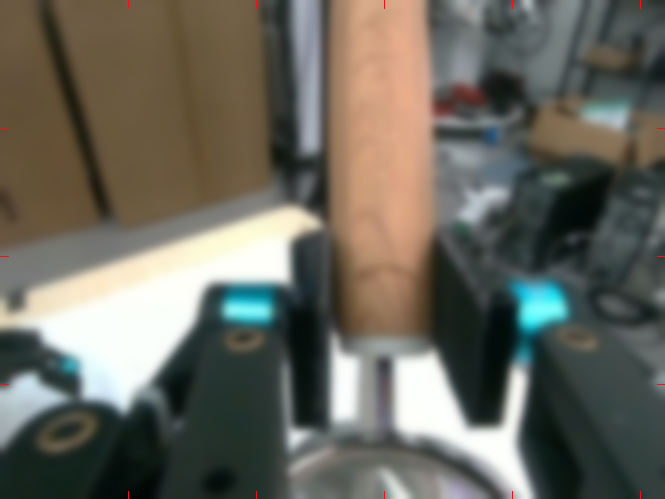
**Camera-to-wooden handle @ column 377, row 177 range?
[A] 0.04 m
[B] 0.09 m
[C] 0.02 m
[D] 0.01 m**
[B]

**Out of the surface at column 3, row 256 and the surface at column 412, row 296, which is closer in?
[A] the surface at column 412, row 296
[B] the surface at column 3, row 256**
[A]

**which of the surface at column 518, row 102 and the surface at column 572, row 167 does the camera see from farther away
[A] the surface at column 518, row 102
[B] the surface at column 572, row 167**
[A]

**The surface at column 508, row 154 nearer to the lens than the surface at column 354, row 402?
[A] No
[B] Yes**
[A]

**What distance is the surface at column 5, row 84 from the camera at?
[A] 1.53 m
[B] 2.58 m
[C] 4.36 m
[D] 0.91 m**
[A]

